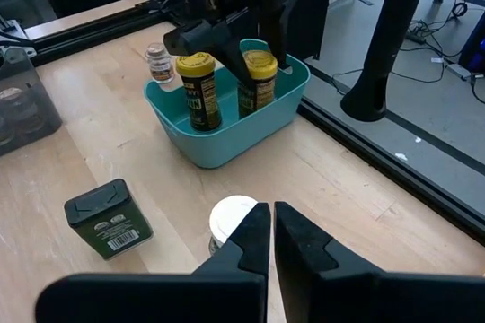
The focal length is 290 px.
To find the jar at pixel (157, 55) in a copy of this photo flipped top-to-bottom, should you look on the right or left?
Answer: Left.
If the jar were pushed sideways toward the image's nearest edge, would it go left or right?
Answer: Left.
